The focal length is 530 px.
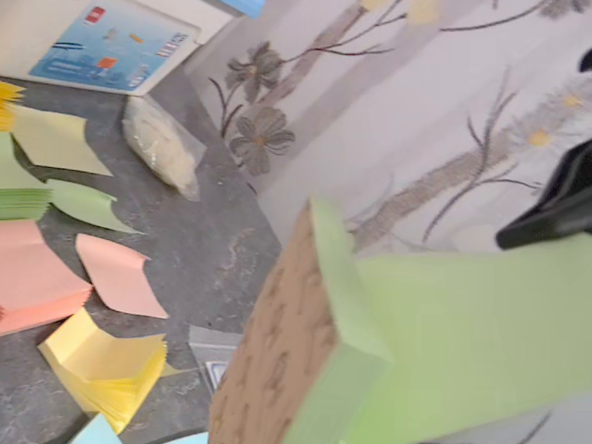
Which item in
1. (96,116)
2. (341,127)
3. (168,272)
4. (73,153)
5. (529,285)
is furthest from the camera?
(341,127)

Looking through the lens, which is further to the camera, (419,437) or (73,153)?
(73,153)

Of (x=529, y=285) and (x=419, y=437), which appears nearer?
(x=419, y=437)

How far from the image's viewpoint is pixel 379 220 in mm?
861

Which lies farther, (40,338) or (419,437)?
(40,338)

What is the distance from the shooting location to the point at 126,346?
34.7 cm

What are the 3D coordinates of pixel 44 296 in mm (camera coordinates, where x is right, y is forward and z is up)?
(-158, 305, -45)

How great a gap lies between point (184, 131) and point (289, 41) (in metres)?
0.31

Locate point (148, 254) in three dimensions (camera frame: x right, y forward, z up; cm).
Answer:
(-14.1, 48.9, -2.9)

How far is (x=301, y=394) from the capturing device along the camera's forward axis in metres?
0.09

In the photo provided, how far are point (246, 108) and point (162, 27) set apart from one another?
0.41 m

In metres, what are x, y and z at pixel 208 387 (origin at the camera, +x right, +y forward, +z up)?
(-0.077, 0.462, -0.138)

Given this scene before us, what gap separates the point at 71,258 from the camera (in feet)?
1.27

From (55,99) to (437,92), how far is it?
54.8 cm

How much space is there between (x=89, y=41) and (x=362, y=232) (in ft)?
1.70

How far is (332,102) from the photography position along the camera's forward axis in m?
0.89

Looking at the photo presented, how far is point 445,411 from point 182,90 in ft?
2.49

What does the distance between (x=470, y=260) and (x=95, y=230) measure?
36.6 centimetres

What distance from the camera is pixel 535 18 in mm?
808

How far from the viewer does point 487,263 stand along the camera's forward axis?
0.13m

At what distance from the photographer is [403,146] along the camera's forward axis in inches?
33.69

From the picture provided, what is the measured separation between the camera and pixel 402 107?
33.74 inches

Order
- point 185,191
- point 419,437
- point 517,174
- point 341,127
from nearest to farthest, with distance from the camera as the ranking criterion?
point 419,437 < point 185,191 < point 517,174 < point 341,127
